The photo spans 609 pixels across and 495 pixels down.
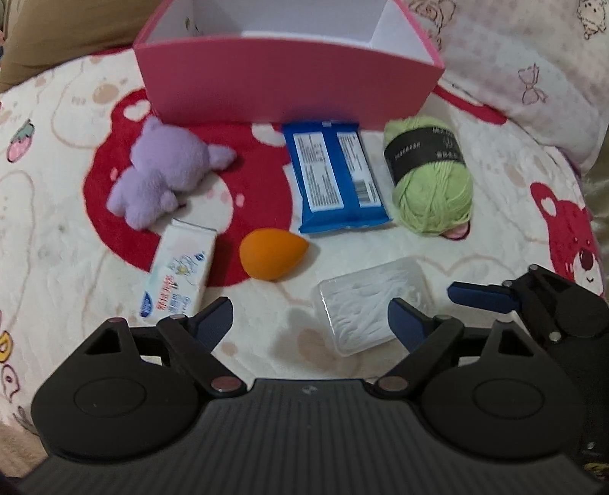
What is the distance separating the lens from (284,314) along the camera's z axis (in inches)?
8.46

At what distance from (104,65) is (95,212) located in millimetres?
259

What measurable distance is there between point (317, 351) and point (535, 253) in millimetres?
300

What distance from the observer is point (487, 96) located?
0.35 m

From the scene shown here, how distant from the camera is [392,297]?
0.22 m

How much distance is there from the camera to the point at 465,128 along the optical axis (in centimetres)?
33.1

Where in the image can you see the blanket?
(57, 213)

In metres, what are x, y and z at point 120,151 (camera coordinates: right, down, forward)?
(-0.197, -0.088, 0.240)

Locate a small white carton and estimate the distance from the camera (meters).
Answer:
(180, 276), 0.194 meters

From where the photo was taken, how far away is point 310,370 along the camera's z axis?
0.656 feet

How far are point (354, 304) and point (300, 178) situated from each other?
0.12 metres

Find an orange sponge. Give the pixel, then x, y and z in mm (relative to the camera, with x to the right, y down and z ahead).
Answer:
[271,253], at (-27, 13, 208)

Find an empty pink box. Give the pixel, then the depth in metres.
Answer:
(285,80), 0.219 metres

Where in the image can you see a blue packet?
(334, 173)

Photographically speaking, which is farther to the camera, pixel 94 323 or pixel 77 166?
pixel 77 166

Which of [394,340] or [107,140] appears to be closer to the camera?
[394,340]

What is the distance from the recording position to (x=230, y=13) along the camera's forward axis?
29.5cm

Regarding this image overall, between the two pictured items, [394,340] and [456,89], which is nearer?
[394,340]

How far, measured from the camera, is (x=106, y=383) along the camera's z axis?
50 millimetres

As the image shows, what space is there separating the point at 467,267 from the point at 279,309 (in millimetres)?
193

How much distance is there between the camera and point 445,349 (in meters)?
0.07

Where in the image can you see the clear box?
(373, 305)

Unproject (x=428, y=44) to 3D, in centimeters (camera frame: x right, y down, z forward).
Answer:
(12.8, -20.4, 23.3)
